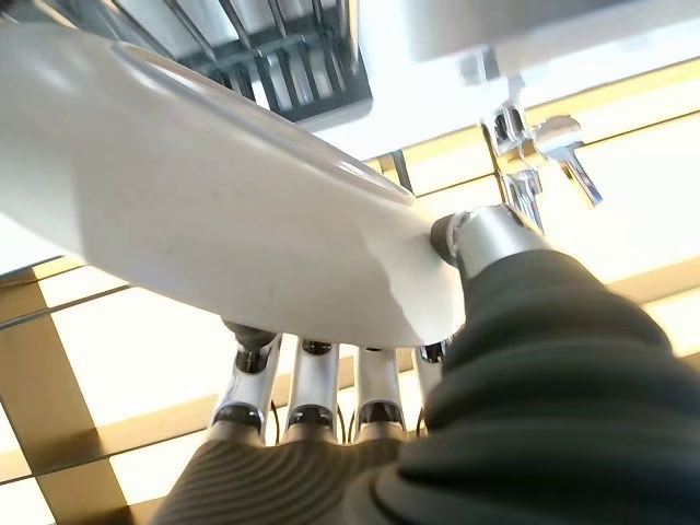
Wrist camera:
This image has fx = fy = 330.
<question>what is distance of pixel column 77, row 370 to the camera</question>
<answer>55.6 centimeters</answer>
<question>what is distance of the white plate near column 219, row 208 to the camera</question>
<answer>7.3 centimeters</answer>
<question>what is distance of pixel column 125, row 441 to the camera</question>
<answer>57.2 centimeters</answer>
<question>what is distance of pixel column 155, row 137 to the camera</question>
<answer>7.0 centimeters</answer>
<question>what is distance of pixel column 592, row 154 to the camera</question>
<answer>46.9 centimeters</answer>
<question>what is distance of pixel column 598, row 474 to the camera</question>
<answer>3.7 centimeters</answer>
